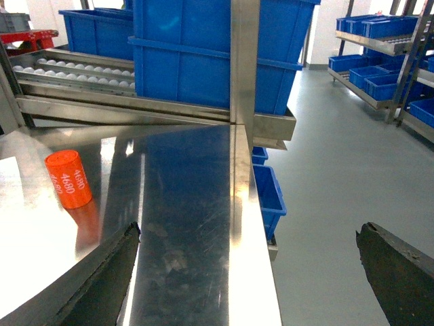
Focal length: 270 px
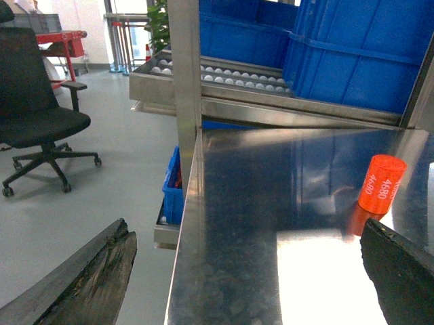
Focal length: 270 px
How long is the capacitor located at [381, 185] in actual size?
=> 3.7 inches
